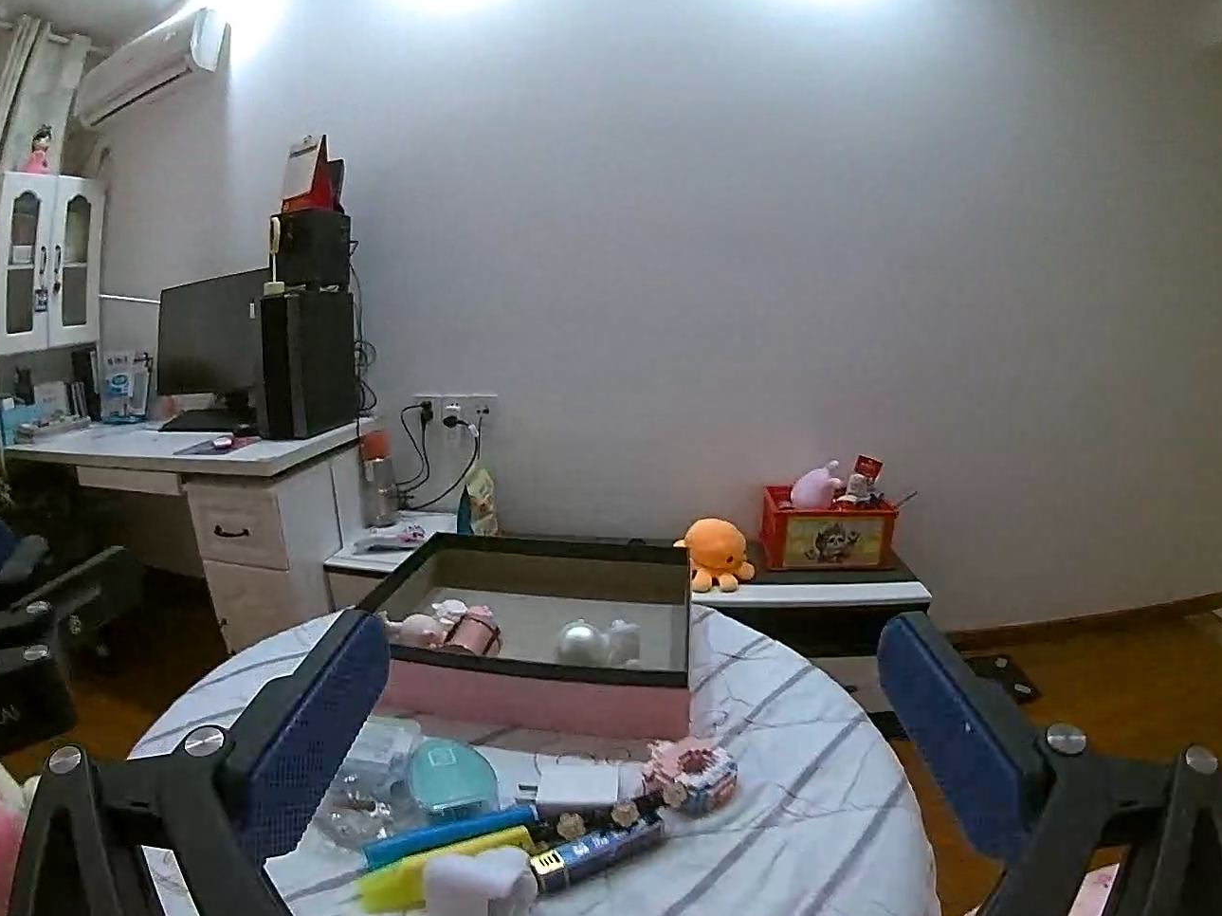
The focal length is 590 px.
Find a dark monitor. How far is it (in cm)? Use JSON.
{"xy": [207, 320], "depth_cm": 141.0}
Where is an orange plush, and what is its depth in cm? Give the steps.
Location: (718, 547)
Endpoints: (702, 520), (729, 591)
Size in pixels = √((729 − 702)² + (591 − 520)²) = 76 px
Real size ≈ 17.5 cm
Depth = focal length × real size / size in pixels = 590 × 17.5 / 76 = 135.9 cm
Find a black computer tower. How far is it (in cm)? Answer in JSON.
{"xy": [307, 397], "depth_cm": 128.6}
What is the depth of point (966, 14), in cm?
122.2
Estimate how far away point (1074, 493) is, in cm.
151.4
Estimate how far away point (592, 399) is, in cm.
155.2
